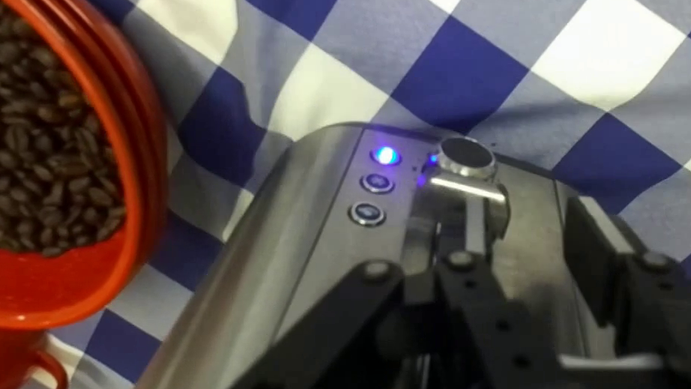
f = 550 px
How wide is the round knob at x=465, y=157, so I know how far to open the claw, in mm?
About 20 millimetres

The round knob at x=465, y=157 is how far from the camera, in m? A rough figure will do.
About 0.19 metres

